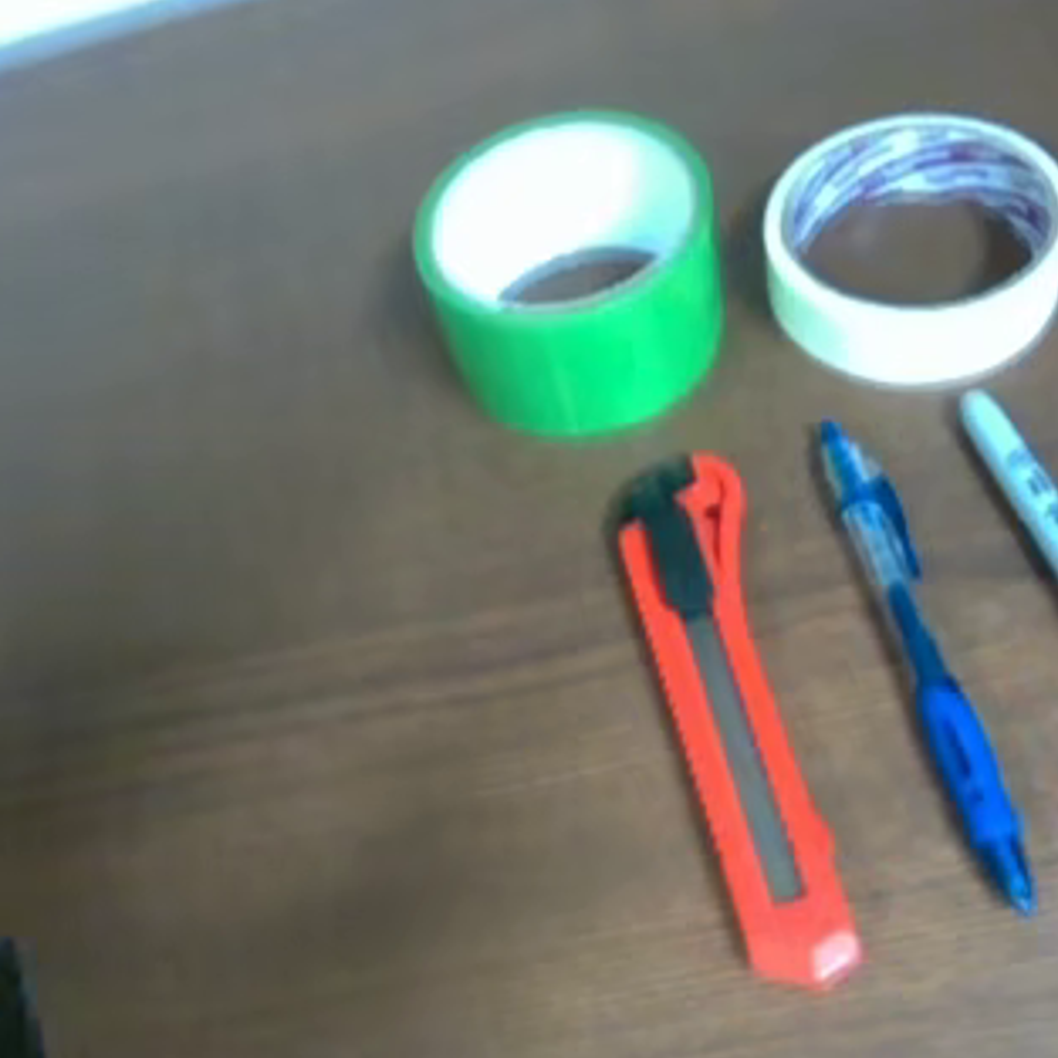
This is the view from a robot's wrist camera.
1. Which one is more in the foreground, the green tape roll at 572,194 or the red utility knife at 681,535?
The red utility knife
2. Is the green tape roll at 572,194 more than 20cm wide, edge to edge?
No
